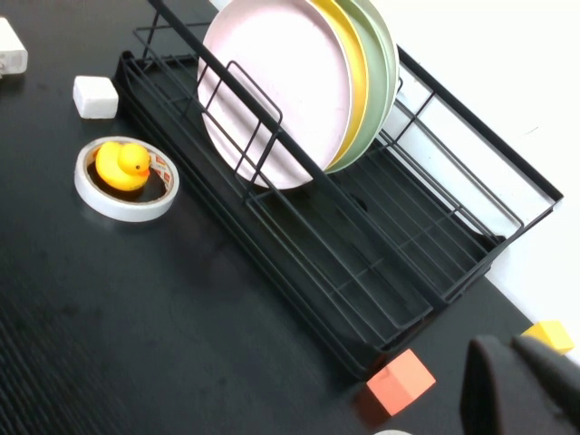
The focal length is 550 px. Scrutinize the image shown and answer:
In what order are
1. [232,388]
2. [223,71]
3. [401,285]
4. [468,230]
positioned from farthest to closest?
1. [468,230]
2. [401,285]
3. [223,71]
4. [232,388]

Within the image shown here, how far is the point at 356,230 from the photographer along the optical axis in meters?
0.62

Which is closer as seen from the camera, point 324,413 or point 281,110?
point 324,413

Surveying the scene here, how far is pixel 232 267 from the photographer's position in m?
0.52

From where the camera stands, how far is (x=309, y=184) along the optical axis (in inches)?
24.71

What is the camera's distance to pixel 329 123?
0.53m

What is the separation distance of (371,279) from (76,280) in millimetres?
290

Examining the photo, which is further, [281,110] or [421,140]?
[421,140]

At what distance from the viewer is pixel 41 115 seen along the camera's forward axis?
0.53m

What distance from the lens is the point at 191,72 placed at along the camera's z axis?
66.4cm

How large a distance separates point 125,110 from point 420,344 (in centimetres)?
39.5

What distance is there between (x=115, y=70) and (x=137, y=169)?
17.7cm

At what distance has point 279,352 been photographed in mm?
481

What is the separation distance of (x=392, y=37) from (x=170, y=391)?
369mm

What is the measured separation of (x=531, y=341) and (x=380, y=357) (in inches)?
15.21

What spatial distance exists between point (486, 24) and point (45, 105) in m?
0.48

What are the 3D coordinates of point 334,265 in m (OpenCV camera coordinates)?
(0.047, 0.037, 0.563)

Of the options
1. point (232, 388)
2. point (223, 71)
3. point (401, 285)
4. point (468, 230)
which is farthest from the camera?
point (468, 230)

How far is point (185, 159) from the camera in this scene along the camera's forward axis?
0.56 m

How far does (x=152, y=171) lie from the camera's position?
0.55 m

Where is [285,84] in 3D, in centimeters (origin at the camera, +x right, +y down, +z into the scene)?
(-0.3, -14.6, 55.4)

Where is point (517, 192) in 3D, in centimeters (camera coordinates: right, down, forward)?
(27.6, -4.5, 67.0)

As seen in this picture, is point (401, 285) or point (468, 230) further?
point (468, 230)
